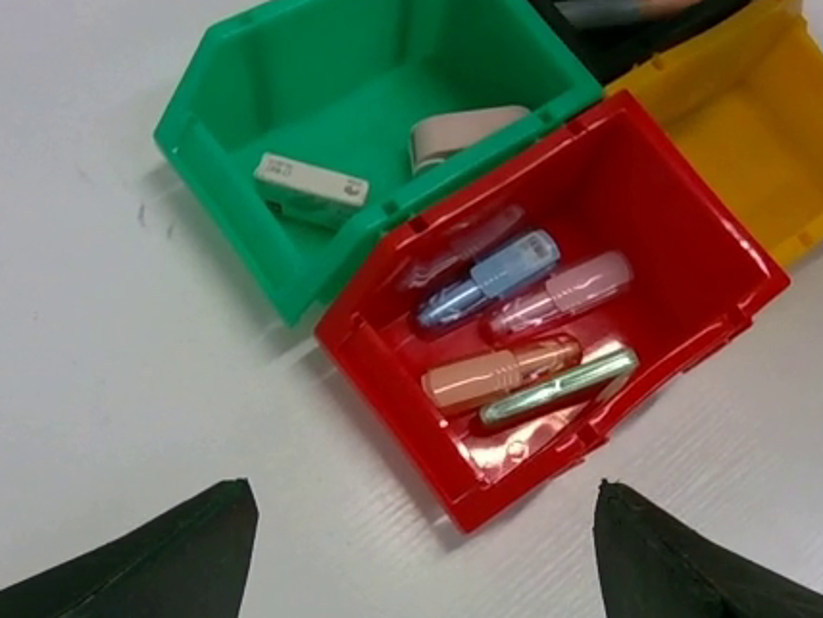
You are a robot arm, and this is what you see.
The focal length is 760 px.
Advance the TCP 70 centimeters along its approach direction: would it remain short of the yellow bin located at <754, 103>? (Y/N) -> N
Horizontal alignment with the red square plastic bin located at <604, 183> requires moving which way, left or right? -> right
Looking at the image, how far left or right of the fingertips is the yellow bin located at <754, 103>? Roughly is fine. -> 20 centimeters to the right
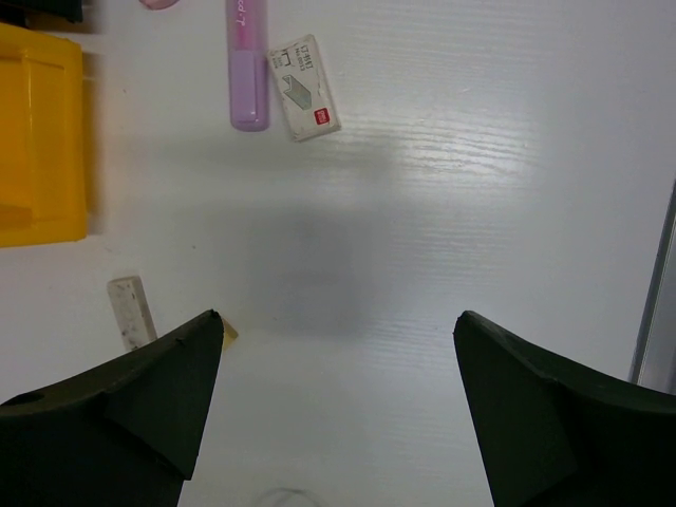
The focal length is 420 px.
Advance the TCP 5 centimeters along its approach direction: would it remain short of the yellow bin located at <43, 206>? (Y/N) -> Y
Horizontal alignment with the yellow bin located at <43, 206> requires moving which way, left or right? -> left
